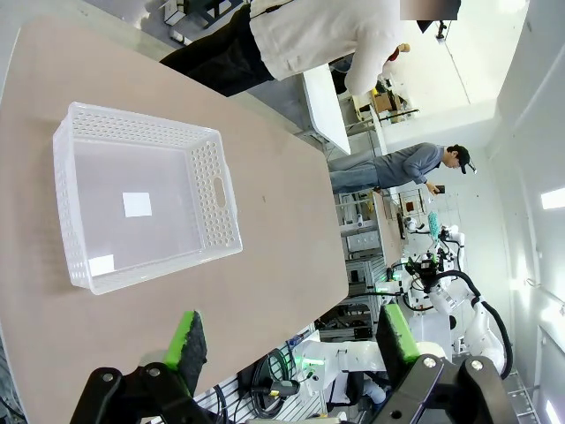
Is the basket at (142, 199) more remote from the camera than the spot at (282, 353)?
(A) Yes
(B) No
B
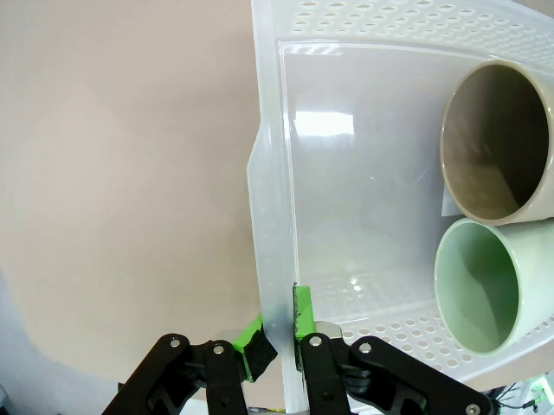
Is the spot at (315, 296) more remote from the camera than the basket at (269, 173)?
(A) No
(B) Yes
B
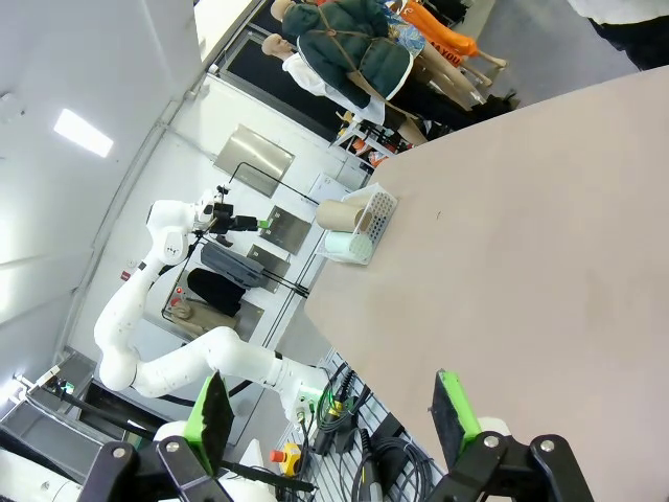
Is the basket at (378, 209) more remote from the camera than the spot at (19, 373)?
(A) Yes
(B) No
B
